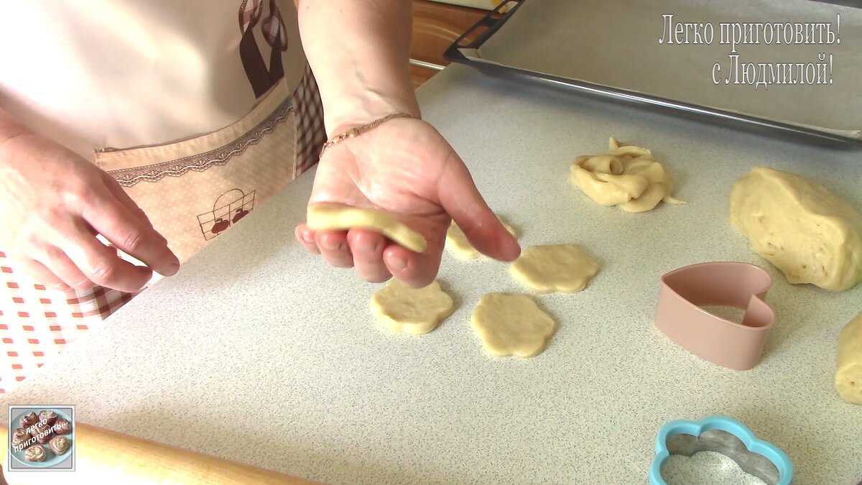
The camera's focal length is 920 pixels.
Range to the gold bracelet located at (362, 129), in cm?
51.9 centimeters
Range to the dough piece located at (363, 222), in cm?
46.4 centimeters
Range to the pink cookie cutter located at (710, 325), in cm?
51.6 centimeters
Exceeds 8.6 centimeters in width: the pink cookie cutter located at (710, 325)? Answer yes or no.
no
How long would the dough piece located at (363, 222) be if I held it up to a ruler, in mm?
61 millimeters
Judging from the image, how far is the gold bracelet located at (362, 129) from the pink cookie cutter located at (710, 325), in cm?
22.4 centimeters
